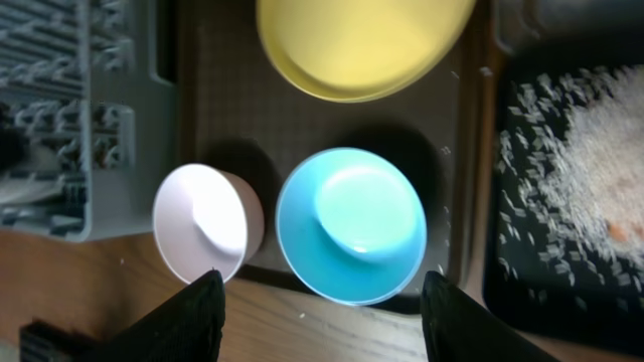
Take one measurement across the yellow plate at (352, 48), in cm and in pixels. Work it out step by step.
Physical span ≈ 15.8 cm
Edge pixels: (266, 51), (448, 51)
Span in the image = 448 − 266 = 182 px
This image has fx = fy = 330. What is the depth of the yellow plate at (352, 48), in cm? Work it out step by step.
Depth = focal length × physical span ÷ span in the image = 330 × 15.8 ÷ 182 = 28.6 cm
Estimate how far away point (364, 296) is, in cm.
24.5
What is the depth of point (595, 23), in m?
0.21
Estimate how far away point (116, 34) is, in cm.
31.7
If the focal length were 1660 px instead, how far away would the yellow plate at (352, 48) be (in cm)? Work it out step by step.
Depth = focal length × physical span ÷ span in the image = 1660 × 15.8 ÷ 182 = 144.1 cm
